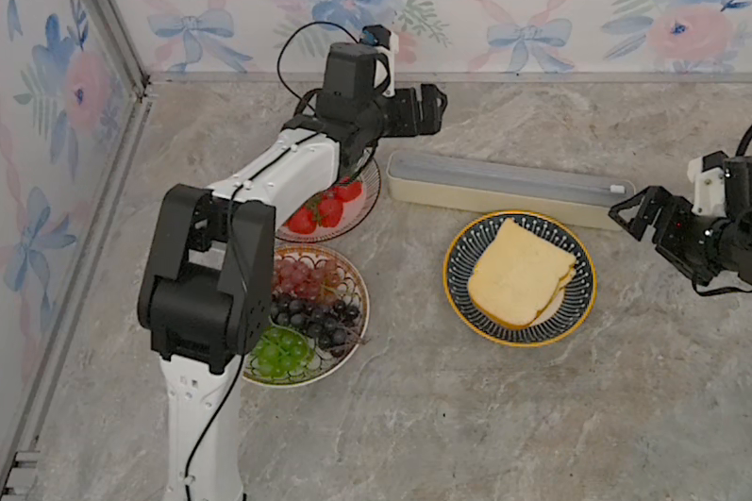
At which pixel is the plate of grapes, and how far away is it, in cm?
(325, 304), 92.9 cm
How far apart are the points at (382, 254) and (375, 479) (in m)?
0.305
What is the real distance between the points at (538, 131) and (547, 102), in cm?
7.1
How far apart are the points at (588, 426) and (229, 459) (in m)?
0.438
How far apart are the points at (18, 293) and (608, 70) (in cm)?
98.1
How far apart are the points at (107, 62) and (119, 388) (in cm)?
56.0
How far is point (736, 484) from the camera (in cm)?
82.4
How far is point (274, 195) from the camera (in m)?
0.618
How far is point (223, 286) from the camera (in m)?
0.562
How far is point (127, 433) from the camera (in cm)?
86.1
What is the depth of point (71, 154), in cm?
107.7
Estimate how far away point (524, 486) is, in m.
0.823
